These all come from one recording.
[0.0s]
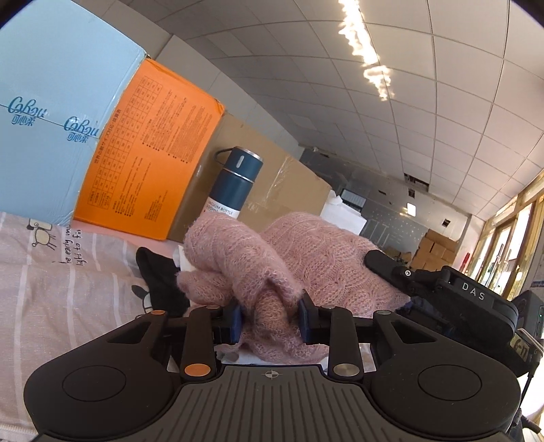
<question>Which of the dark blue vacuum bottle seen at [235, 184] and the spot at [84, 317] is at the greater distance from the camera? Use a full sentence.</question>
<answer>Comparing how far the dark blue vacuum bottle seen at [235, 184] and the spot at [84, 317] are from the camera, the farther is the dark blue vacuum bottle seen at [235, 184].</answer>
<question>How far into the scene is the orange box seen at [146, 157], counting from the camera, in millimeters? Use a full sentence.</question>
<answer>In this image, the depth of the orange box seen at [146, 157] is roughly 370 mm.</answer>
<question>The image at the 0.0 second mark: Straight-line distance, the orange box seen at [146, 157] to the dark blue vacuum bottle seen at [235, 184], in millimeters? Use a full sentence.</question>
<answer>The orange box seen at [146, 157] and the dark blue vacuum bottle seen at [235, 184] sit about 162 mm from each other.</answer>
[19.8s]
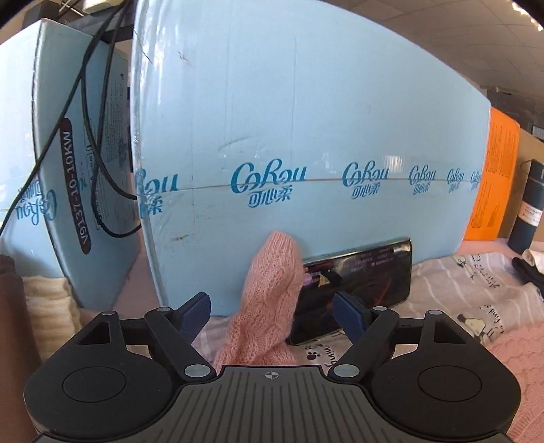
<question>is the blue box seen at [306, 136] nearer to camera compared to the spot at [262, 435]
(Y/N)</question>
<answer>N</answer>
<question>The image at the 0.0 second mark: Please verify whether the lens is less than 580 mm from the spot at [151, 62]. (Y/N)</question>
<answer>Y</answer>
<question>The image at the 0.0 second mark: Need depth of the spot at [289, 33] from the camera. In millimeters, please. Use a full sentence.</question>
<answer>The spot at [289, 33] is at a depth of 2097 mm.</answer>
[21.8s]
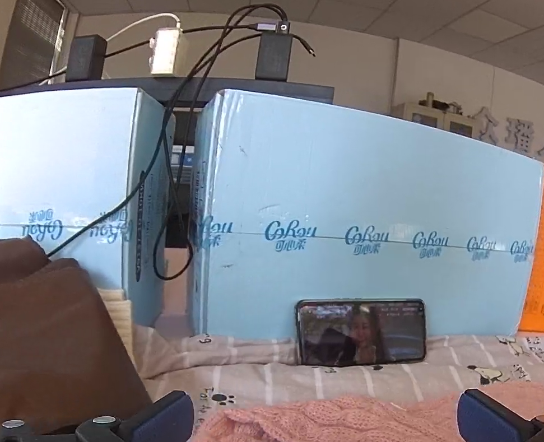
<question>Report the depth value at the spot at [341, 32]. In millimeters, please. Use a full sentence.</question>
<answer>Relative to the camera, the spot at [341, 32] sits at a depth of 3959 mm.</answer>
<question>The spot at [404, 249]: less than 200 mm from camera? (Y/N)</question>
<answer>N</answer>
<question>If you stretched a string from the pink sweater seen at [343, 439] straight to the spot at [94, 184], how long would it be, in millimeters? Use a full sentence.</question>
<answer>Measured in 3D, the distance from the pink sweater seen at [343, 439] to the spot at [94, 184] is 321 mm.</answer>
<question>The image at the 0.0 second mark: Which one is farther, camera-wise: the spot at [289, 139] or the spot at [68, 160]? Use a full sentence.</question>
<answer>Of the spot at [289, 139] and the spot at [68, 160], the one sitting further away is the spot at [289, 139].</answer>
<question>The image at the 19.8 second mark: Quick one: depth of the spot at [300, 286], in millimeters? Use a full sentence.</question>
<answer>The camera is separated from the spot at [300, 286] by 183 mm.</answer>
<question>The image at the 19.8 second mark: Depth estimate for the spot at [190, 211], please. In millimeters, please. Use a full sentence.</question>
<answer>The spot at [190, 211] appears at a camera distance of 152 mm.</answer>
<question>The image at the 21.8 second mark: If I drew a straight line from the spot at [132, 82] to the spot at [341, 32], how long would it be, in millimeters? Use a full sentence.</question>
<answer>Between the spot at [132, 82] and the spot at [341, 32], the distance is 4018 mm.</answer>
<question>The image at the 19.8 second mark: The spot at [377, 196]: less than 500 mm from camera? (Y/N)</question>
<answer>Y</answer>
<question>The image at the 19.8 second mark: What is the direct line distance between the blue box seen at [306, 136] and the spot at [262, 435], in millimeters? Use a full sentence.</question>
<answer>Between the blue box seen at [306, 136] and the spot at [262, 435], the distance is 163 mm.</answer>
